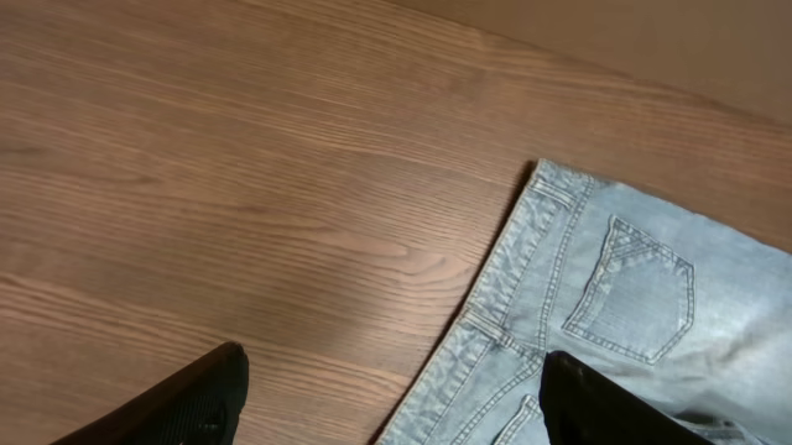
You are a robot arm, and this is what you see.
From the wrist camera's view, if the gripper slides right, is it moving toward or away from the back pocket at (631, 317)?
Toward

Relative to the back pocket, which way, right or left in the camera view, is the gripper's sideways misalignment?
Left

